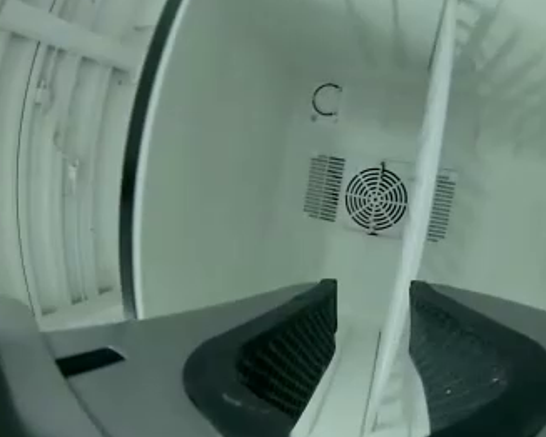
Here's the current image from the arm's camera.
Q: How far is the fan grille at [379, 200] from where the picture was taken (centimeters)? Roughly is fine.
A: approximately 29 centimeters
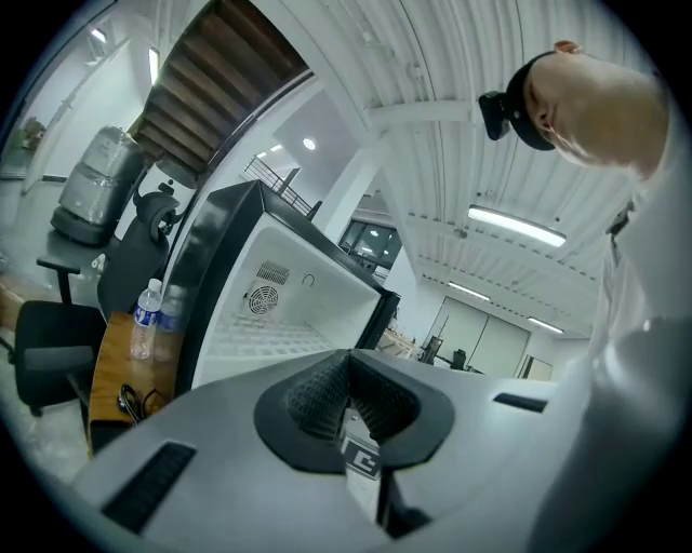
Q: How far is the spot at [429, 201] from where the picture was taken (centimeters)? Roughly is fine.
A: approximately 226 centimeters
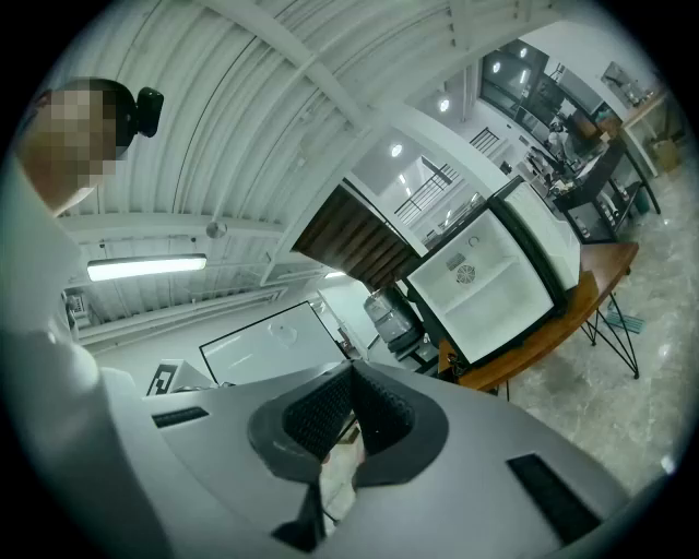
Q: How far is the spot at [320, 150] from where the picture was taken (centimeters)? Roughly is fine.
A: approximately 163 centimeters
